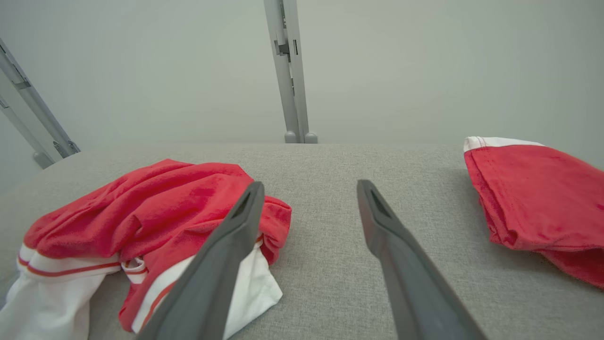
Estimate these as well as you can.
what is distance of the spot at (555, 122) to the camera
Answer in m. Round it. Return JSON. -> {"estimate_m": 0.56}
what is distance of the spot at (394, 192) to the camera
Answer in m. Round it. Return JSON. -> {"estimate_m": 0.29}
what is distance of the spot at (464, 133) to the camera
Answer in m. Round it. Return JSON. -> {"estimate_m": 0.63}
